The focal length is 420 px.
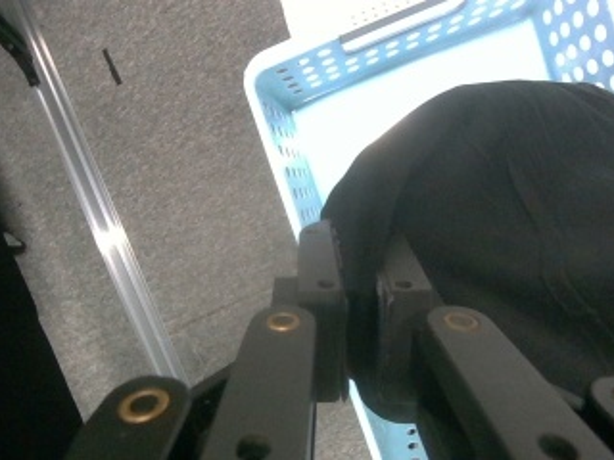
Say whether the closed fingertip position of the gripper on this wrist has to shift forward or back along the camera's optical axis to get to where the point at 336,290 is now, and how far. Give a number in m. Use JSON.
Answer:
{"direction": "back", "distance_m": 0.034}

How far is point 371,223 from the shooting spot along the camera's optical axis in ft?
0.344

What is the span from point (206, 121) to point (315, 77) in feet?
2.614

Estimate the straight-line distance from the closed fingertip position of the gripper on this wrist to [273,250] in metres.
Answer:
0.930

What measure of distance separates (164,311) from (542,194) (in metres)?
1.071

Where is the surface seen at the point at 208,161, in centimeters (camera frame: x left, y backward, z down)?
(24.7, -103.8, -17.0)

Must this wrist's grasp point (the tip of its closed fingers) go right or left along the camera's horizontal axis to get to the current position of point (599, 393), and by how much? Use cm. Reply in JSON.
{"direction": "right", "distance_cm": 3.0}

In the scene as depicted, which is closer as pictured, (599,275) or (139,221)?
(599,275)

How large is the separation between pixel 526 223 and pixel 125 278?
42.96 inches

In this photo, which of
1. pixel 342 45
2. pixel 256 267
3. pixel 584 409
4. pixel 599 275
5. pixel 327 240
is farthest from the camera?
pixel 256 267

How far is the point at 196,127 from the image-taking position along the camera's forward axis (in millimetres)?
1034

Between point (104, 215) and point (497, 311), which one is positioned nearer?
point (497, 311)

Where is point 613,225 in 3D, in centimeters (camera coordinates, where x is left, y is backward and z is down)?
(-10.5, -14.1, -0.2)

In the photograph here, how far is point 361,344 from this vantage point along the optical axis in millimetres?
90

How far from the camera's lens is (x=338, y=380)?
0.264 ft

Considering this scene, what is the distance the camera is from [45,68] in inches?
41.76

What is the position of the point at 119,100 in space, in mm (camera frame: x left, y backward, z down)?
(476, -1054, -329)

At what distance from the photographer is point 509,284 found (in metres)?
0.142

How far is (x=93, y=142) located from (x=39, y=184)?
187 millimetres

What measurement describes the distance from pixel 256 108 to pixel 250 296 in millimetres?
842

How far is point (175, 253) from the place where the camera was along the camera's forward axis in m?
1.071

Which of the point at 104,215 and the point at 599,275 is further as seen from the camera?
the point at 104,215

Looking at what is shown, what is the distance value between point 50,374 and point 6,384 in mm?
106

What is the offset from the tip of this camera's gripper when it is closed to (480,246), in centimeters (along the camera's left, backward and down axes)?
(-5.2, -3.3, -0.2)

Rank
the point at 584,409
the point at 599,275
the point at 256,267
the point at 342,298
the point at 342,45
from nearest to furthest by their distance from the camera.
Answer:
the point at 584,409
the point at 342,298
the point at 599,275
the point at 342,45
the point at 256,267

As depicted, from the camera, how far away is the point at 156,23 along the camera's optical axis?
1023mm

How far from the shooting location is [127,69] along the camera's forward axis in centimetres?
104.4
